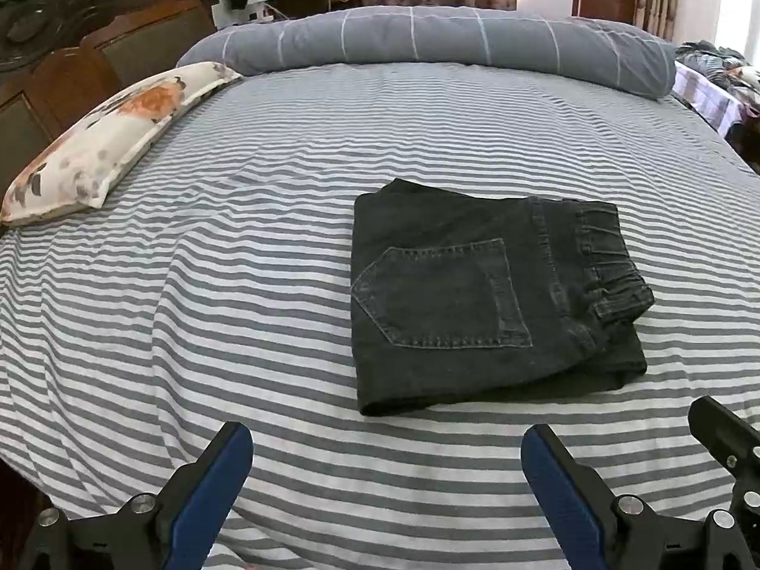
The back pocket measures 13.0 cm across.
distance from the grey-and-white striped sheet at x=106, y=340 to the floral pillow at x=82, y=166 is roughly 39.2 cm
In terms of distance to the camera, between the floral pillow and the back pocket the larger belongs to the floral pillow.
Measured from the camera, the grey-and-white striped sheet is 31.0 cm away.
